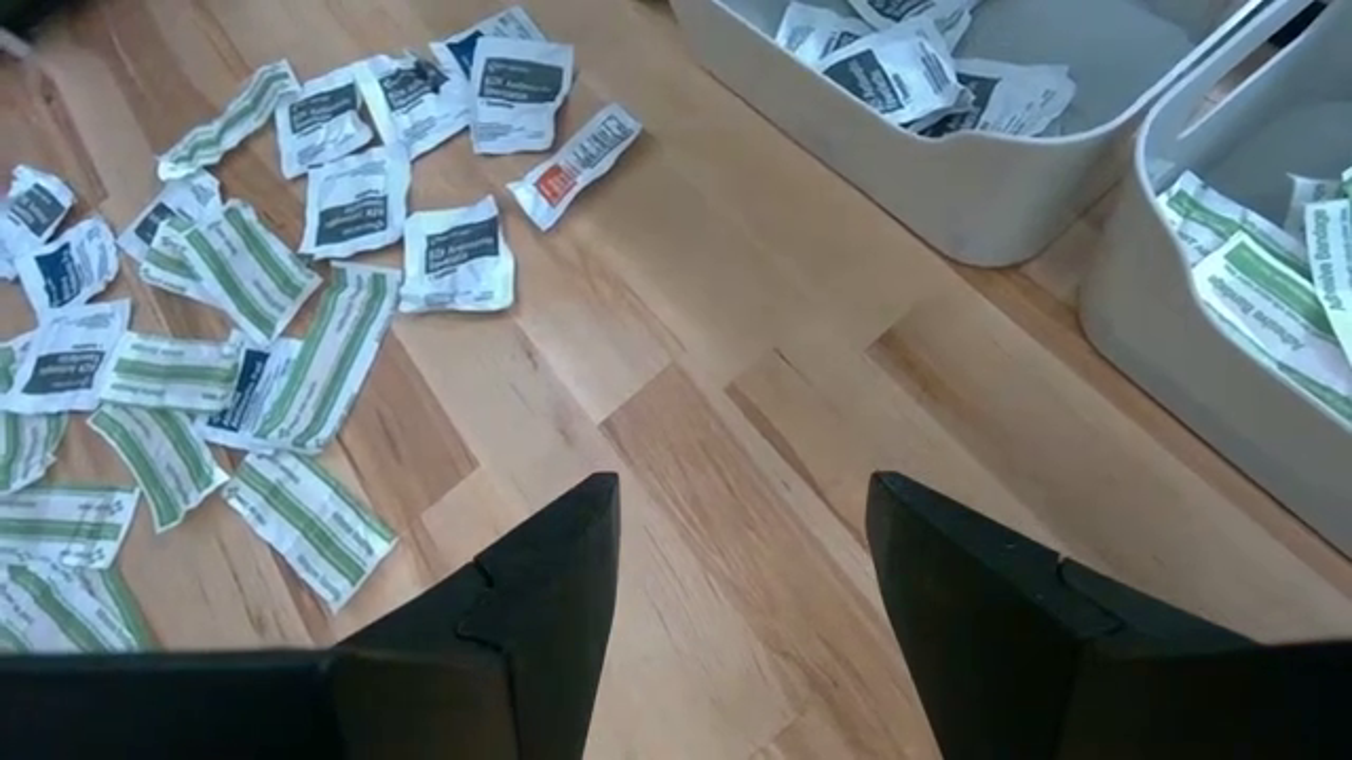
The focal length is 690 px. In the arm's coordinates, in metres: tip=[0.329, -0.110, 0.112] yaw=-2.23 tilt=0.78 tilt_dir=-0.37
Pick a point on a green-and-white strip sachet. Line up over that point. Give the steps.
Green-and-white strip sachet: pixel (292, 503)
Where the gripper would land: (823, 576)
Gap right in the picture ≈ -0.206 m
Gap up in the picture ≈ 0.031 m
Picture right, in the arm's axes = (cos(yaw), sin(yaw)) = (cos(-2.23), sin(-2.23)) = (-0.612, -0.790)
Picture up, in the arm's axes = (-sin(yaw), cos(yaw)) = (0.790, -0.612)
Move = gap right * picture right + gap up * picture up = -0.206 * (-0.612, -0.790) + 0.031 * (0.790, -0.612) = (0.151, 0.144) m
Target = tip + move = (0.329, -0.110) + (0.151, 0.144) = (0.480, 0.034) m
Length of the move = sqrt(0.151^2 + 0.144^2) = 0.209 m
Already lined up (within 0.02 m)? 0.209 >= 0.02, so no
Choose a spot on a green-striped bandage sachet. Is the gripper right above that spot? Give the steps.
Green-striped bandage sachet: pixel (341, 345)
Where the gripper would land: (823, 576)
Gap right in the picture ≈ -0.196 m
Gap up in the picture ≈ 0.099 m
Picture right, in the arm's axes = (cos(yaw), sin(yaw)) = (cos(-2.23), sin(-2.23)) = (-0.612, -0.790)
Picture up, in the arm's axes = (-sin(yaw), cos(yaw)) = (0.790, -0.612)
Move = gap right * picture right + gap up * picture up = -0.196 * (-0.612, -0.790) + 0.099 * (0.790, -0.612) = (0.198, 0.094) m
Target = tip + move = (0.329, -0.110) + (0.198, 0.094) = (0.527, -0.016) m
Length of the move = sqrt(0.198^2 + 0.094^2) = 0.219 m
Lined up (within 0.02 m)? 0.219 >= 0.02, so no
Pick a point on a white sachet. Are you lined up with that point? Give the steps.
White sachet: pixel (522, 66)
Where the gripper would land: (823, 576)
Gap right in the picture ≈ -0.120 m
Gap up in the picture ≈ 0.228 m
Picture right, in the arm's axes = (cos(yaw), sin(yaw)) = (cos(-2.23), sin(-2.23)) = (-0.612, -0.790)
Picture up, in the arm's axes = (-sin(yaw), cos(yaw)) = (0.790, -0.612)
Move = gap right * picture right + gap up * picture up = -0.120 * (-0.612, -0.790) + 0.228 * (0.790, -0.612) = (0.254, -0.045) m
Target = tip + move = (0.329, -0.110) + (0.254, -0.045) = (0.583, -0.155) m
Length of the move = sqrt(0.254^2 + (-0.045)^2) = 0.258 m
Lined up (within 0.02 m)? 0.258 >= 0.02, so no
